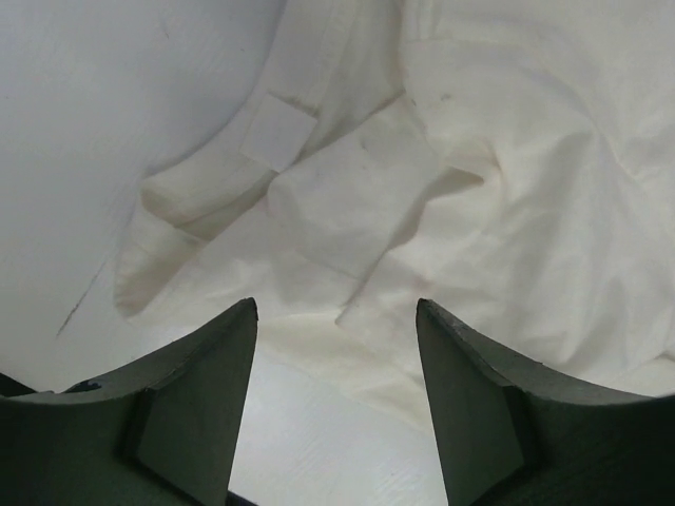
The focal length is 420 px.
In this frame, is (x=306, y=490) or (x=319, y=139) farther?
(x=306, y=490)

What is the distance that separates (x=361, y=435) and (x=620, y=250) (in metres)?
0.186

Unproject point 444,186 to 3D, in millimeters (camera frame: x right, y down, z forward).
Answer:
(50, -35, 197)

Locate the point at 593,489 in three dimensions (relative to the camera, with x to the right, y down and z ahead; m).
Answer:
(0.031, 0.029, 0.051)

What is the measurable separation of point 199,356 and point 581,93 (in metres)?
0.187

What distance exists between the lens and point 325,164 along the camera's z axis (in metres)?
0.193

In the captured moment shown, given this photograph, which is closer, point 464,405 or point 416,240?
point 464,405

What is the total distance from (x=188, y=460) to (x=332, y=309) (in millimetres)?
136

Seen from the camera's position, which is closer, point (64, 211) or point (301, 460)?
point (64, 211)

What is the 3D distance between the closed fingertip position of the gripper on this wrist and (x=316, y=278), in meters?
0.059

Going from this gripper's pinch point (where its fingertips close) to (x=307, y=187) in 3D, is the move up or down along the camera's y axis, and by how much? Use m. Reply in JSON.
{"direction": "up", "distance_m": 0.052}

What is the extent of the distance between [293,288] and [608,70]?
0.559ft

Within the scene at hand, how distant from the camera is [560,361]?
0.214 metres

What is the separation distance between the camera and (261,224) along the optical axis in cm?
19.8

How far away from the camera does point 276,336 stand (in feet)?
0.756

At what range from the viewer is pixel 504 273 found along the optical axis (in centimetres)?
21.0

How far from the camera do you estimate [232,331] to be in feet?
0.371

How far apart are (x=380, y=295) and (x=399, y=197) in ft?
0.165

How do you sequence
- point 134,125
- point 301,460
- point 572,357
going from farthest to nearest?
point 301,460 > point 572,357 > point 134,125

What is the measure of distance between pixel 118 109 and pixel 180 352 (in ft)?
0.480

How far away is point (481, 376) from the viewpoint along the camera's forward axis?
80mm

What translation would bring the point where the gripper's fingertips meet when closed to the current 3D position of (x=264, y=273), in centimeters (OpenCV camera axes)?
(-3.4, -1.1, 4.5)

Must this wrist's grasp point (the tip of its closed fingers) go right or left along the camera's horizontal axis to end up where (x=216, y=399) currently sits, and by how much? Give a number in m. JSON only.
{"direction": "left", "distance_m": 0.028}

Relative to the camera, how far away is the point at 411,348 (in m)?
0.226

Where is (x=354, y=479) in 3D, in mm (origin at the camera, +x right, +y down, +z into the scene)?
(11, 151, 284)

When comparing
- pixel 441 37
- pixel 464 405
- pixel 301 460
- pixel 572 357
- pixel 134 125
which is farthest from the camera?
pixel 301 460

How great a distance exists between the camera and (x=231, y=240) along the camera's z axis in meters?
0.189
